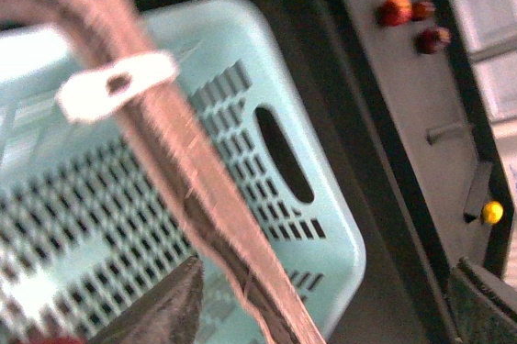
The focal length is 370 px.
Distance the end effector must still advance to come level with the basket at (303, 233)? 25.2 cm.
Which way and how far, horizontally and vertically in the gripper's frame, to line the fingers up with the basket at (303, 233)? 0.3 cm right; 17.5 cm down.
